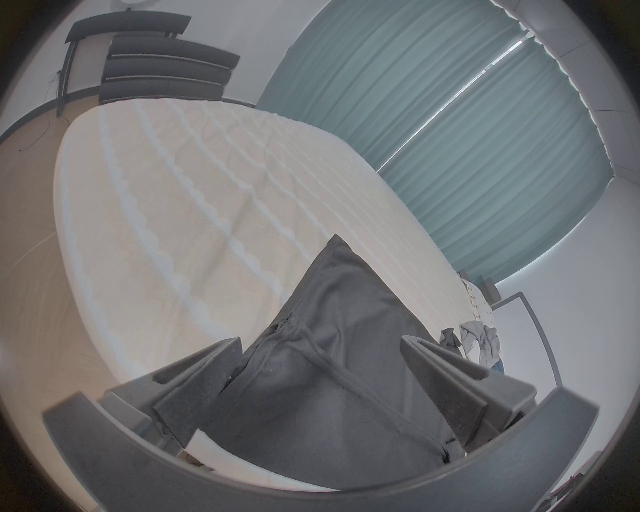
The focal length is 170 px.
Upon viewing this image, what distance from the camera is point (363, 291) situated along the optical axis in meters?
0.28

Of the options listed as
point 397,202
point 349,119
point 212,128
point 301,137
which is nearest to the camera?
point 212,128

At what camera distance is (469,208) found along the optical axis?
1.23 metres

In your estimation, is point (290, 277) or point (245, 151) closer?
point (290, 277)

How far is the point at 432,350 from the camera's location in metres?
0.07

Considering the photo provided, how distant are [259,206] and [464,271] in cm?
207.1

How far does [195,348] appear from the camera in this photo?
113mm

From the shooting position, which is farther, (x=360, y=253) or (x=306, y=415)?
(x=360, y=253)

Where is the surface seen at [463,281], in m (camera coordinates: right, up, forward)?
(1.317, -0.229, 1.279)

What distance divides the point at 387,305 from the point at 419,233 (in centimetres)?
84.4

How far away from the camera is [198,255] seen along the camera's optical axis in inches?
5.95

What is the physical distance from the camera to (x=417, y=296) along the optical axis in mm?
421

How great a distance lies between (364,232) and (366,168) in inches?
31.95

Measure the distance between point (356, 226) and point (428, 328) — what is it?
12.59 inches

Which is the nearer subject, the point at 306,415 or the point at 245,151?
the point at 306,415

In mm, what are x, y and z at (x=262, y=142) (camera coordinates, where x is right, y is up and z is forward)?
(-136, 273, 359)

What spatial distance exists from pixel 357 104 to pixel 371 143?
1.303 feet

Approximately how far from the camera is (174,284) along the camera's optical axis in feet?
0.41

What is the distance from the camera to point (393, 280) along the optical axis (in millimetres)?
384

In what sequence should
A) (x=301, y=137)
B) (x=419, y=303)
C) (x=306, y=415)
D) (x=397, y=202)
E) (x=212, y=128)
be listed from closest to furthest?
1. (x=306, y=415)
2. (x=212, y=128)
3. (x=419, y=303)
4. (x=301, y=137)
5. (x=397, y=202)

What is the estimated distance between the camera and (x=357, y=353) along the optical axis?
204mm

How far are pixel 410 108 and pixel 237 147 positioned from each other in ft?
5.27

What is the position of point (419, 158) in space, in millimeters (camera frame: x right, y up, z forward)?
(878, 857, 1252)
